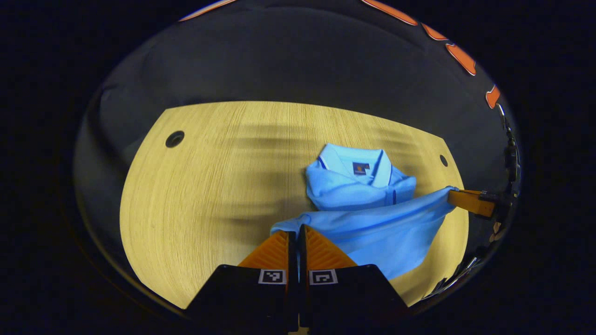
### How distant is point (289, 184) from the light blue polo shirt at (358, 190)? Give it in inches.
4.8

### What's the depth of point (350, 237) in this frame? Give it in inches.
6.7

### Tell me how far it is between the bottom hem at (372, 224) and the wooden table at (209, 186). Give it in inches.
10.7

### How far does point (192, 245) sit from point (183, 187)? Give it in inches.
4.8

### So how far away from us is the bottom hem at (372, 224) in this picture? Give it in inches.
6.9

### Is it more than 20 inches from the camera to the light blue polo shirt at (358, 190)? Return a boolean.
False

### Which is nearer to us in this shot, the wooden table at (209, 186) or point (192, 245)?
point (192, 245)

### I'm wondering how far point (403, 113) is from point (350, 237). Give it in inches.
17.0

